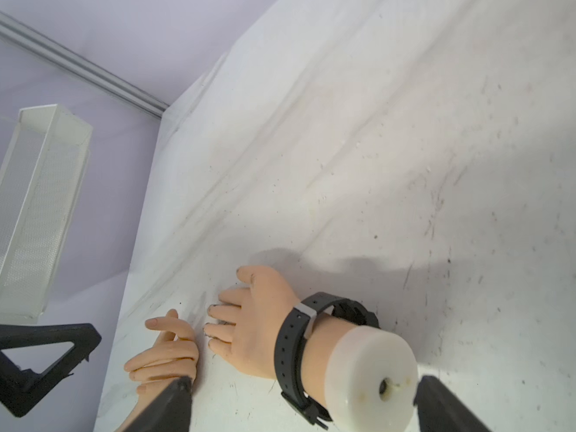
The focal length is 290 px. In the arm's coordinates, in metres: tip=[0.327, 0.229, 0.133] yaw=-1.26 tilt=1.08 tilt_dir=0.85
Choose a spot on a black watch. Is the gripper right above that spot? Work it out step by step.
Black watch: at (295, 331)
Where the gripper would land: (400, 383)
Gap right in the picture ≈ -0.054 m
Gap up in the picture ≈ 0.024 m
Picture right, in the arm's axes = (cos(yaw), sin(yaw)) = (cos(-1.26), sin(-1.26)) = (0.306, -0.952)
Picture up, in the arm's axes = (-sin(yaw), cos(yaw)) = (0.952, 0.306)
Move = gap right · picture right + gap up · picture up = -0.054 · (0.306, -0.952) + 0.024 · (0.952, 0.306) = (0.006, 0.059) m
Goal = tip + move = (0.327, 0.229) + (0.006, 0.059) = (0.333, 0.288) m
Distance to move = √(0.006² + 0.059²) = 0.059 m
Lined up (within 0.02 m)? 0.059 ≥ 0.02, so no
